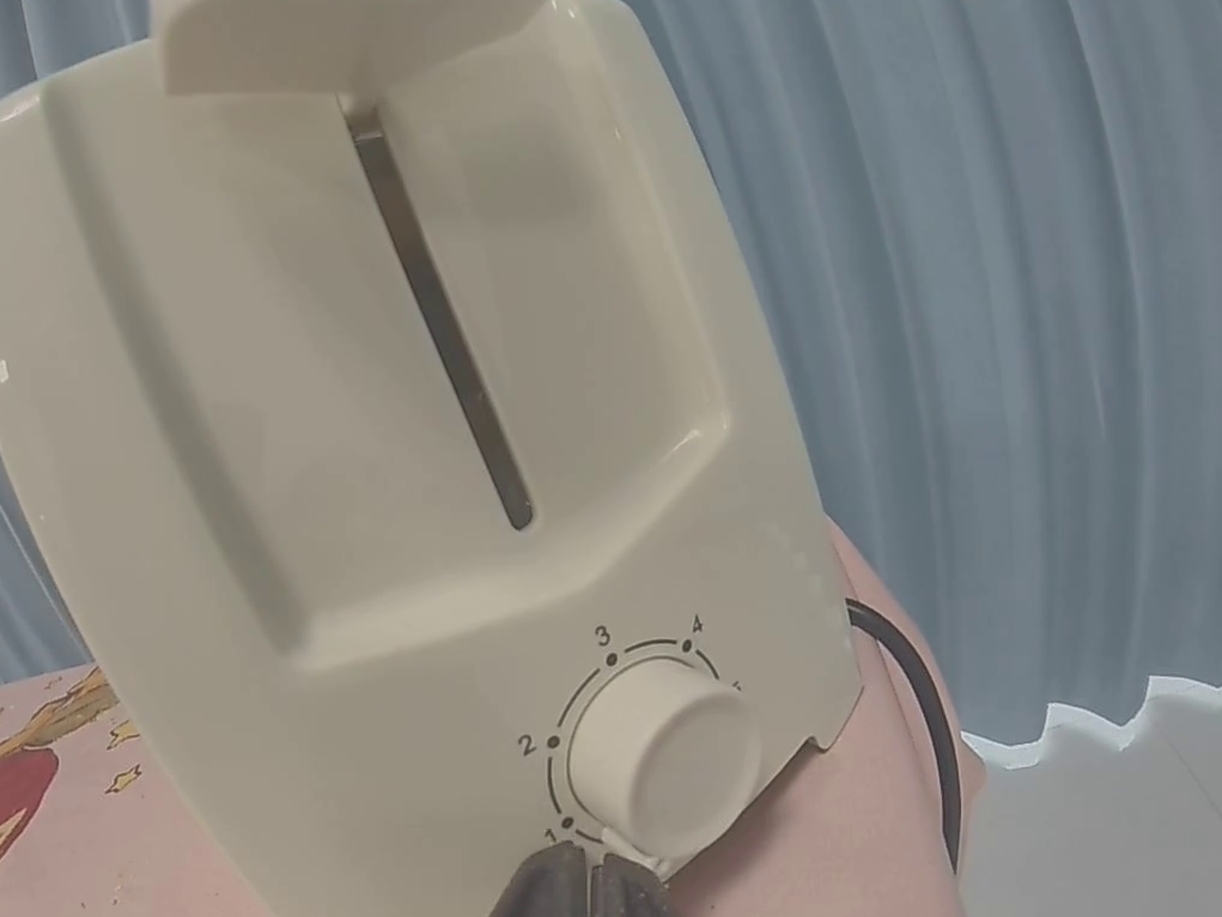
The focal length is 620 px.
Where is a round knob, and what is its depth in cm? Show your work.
Location: (662, 748)
Edge pixels: (612, 828), (720, 683)
Span in the image = √((720 - 612)² + (828 - 683)²) = 181 px
Actual span ≈ 2.6 cm
Distance = focal length × actual span / span in the image = 620 × 2.6 / 181 = 8.9 cm
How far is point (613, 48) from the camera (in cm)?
8.4
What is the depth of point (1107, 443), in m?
0.685
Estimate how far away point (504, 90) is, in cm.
8.0
